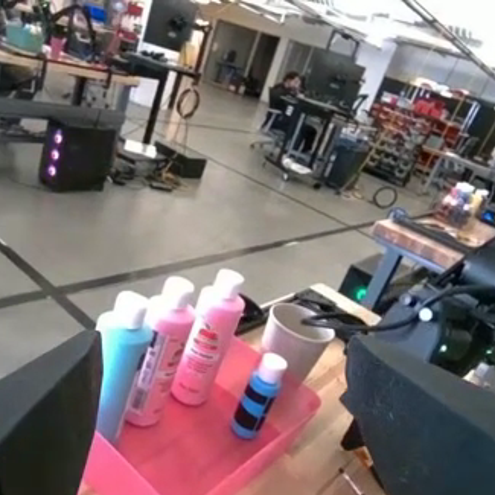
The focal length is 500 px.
Query: To push the small blue bottle at (262, 387) closer to the teal tall bottle at (127, 335), which way in the camera image should the gripper shove it, left or right?
Result: Left.
Query: Which side of the teal tall bottle at (127, 335) is the small blue bottle at (262, 387) not on, left or right?
Result: Left.
